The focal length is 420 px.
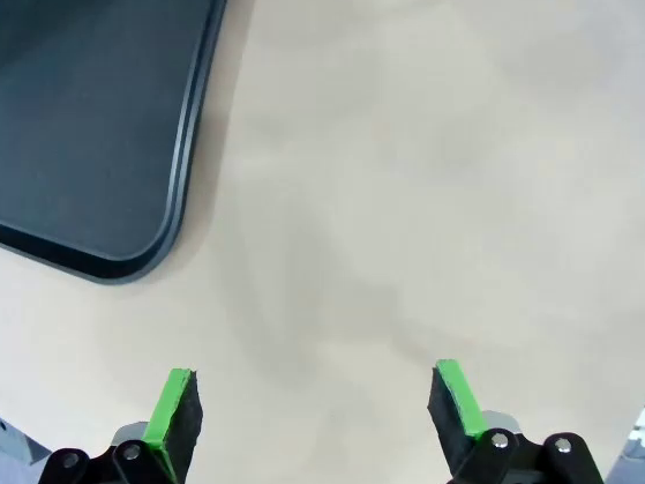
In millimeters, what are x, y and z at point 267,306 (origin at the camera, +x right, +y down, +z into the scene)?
(-32, 38, 240)

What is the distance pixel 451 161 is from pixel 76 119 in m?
0.24

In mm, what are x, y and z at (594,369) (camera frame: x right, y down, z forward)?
(171, 77, 214)

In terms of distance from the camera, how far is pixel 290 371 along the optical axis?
24.5cm

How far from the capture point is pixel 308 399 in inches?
9.67

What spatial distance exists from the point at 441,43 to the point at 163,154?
17.1 cm

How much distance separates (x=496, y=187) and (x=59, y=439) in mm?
399

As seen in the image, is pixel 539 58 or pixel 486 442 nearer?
pixel 486 442

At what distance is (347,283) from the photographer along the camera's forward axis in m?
0.23

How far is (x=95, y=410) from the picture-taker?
27.9cm

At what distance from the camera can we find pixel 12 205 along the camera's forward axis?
261 millimetres

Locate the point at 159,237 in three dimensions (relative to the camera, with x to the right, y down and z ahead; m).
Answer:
(-0.099, -0.003, 0.242)

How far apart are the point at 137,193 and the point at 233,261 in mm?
75

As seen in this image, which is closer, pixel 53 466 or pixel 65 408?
pixel 53 466

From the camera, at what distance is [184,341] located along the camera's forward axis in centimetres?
25.3

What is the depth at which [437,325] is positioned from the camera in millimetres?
226

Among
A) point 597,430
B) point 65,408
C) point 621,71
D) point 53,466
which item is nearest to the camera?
point 53,466

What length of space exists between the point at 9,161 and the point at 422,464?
373mm

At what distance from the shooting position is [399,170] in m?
0.22

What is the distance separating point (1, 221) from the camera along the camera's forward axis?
0.27 meters

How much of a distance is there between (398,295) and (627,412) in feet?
0.61

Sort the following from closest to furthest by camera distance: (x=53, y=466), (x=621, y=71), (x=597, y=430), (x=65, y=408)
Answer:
(x=53, y=466) → (x=621, y=71) → (x=597, y=430) → (x=65, y=408)
